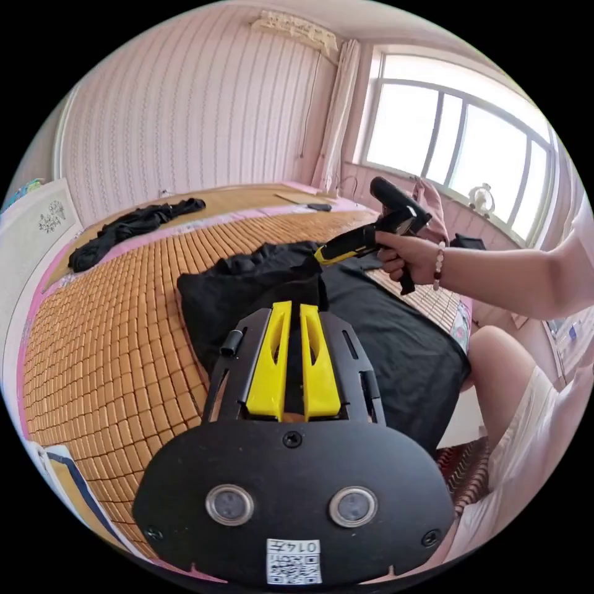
1. Distance of point <214, 156> from the lens in cm?
119
2. camera-to-point <354, 286> minus camera-to-point <177, 385> in cm?
24
3. From the camera, how far is point <395, 366> in cm?
29
4. Point <369, 299> is how far from point <404, 308> in cm?
11
5. Can you tell how far point <404, 308> is from the camera in cm?
42
6. how far apart point <214, 156> and point <354, 286>
Report lengths in cm.
182
7. Answer this for the image: point <369, 299> closer to the camera than point <439, 400>?
No.
